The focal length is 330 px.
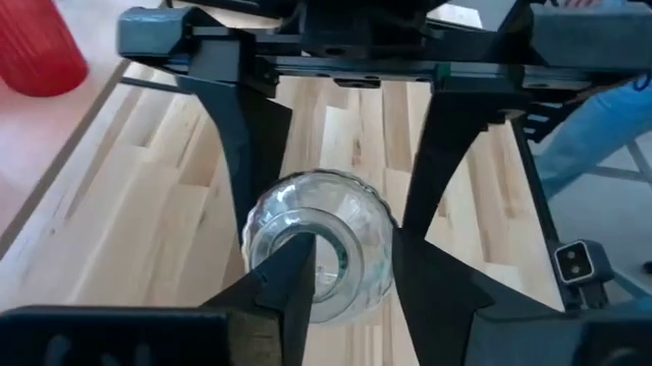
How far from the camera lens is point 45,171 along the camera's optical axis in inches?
9.25

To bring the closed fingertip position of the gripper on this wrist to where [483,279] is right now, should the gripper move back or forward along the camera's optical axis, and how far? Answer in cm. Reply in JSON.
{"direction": "back", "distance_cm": 3.9}

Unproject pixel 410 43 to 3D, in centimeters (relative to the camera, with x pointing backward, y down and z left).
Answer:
(-11.5, -5.0, -2.9)

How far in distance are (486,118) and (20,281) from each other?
0.431 meters

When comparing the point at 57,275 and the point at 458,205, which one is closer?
the point at 57,275

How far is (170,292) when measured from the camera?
13.35 inches

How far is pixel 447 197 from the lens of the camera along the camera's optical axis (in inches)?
18.01

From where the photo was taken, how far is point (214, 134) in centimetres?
45.3

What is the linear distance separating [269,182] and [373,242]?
59 mm

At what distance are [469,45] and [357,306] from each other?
0.331 feet

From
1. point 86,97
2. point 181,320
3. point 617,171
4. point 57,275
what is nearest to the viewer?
point 181,320

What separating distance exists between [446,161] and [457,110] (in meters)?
0.019

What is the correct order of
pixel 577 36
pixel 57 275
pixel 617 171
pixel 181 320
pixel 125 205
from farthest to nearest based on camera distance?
pixel 617 171, pixel 125 205, pixel 57 275, pixel 577 36, pixel 181 320

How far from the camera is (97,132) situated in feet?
1.395

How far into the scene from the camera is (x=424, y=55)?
0.119 metres

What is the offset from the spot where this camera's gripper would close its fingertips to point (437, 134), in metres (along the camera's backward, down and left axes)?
(-0.003, -0.037, -0.027)

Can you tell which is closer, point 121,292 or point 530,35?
point 530,35

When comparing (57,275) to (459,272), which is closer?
(459,272)

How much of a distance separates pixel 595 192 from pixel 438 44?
2.089 meters

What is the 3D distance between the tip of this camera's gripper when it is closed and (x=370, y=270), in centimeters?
1.2

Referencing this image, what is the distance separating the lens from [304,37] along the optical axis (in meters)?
0.116

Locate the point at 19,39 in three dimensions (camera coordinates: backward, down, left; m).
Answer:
(-0.231, -0.104, 0.217)

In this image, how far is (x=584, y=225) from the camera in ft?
5.144

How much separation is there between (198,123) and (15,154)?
0.235 metres

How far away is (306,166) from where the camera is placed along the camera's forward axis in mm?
448

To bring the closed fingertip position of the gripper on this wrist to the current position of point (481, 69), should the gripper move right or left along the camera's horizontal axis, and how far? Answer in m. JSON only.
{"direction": "right", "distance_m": 0.042}

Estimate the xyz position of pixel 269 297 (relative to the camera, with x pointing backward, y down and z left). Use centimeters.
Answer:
(-6.2, 2.1, 1.1)
